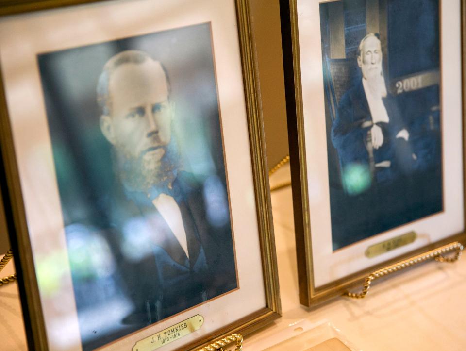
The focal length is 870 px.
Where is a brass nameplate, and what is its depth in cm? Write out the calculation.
Position in the image: (390, 244)
Endpoints: (365, 254), (416, 234)
Apparent span = sqrt((416 - 365)^2 + (254 - 234)^2) = 55 px
Physical span: about 7.4 cm
Depth = focal length * physical span / apparent span = 870 * 7.4 / 55 = 117.1 cm
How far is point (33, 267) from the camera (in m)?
0.926
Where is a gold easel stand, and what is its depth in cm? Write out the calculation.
Position in the image: (409, 263)
Endpoints: (343, 293), (461, 245)
Apparent span = sqrt((461 - 343)^2 + (293 - 245)^2) = 127 px
Physical span: about 17.4 cm
Depth = focal length * physical span / apparent span = 870 * 17.4 / 127 = 119.2 cm
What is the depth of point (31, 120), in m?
0.901
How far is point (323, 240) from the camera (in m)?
1.118
